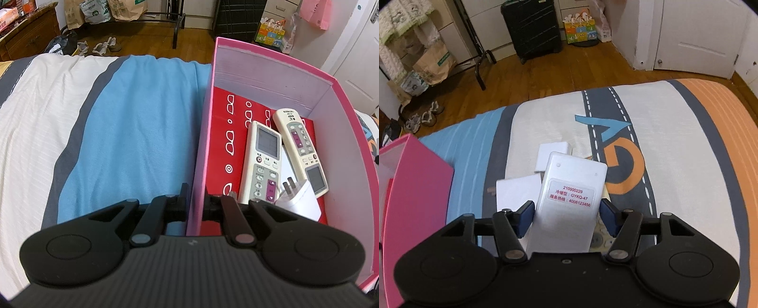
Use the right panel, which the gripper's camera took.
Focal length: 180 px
Input: The white remote located at <568, 201> and the surface at <605, 43>: how much farther off is the second one? Tell me briefly.
Output: The surface at <605, 43> sits 42.7in further back.
Input: Tell me: the surface at <569, 231> or the surface at <500, 88>, which is nearer the camera? Tell me briefly.
Output: The surface at <569, 231> is closest.
Input: Taking depth into account, what's the distance between the black suitcase located at <533, 25> and the white remote located at <568, 201>? Tell me briefly.
Output: 51.6in or so.
Input: How much greater is the camera distance to the surface at <593, 42> than to the black suitcase located at <533, 25>? Tell me briefly.
Output: It's 10.0in deeper.
Input: closest to cam between the surface at <594, 87> and the surface at <615, 107>? Tell me briefly.
Output: Going with the surface at <615, 107>.
Input: how far away is the surface at <666, 220> from the camera in this shot
Tell me briefly.
Output: About 3.1in from the camera.
Input: Estimate the distance that separates the surface at <605, 43> and the surface at <666, 220>. Tell me briefly.
Output: Somewhere around 61.4in.
Input: What is the distance between the surface at <593, 42> and the surface at <569, 231>, measured point to point? Tell me briefly.
Output: My estimate is 60.0in.
